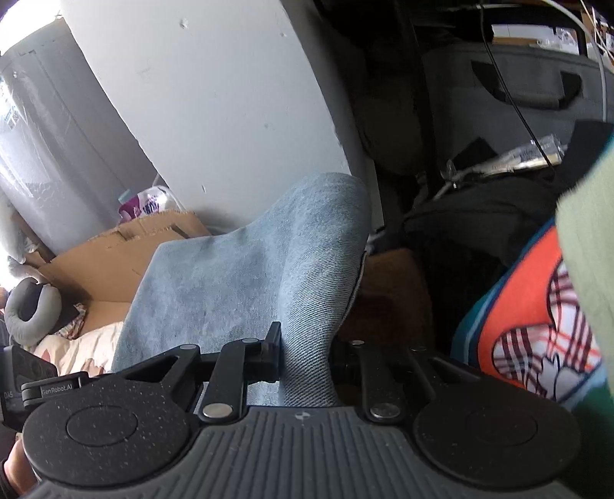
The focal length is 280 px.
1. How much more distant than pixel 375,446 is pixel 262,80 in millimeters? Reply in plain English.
Just about 194 millimetres.
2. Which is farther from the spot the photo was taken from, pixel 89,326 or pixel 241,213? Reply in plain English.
Pixel 89,326 is more distant.
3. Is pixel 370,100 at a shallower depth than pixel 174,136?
no
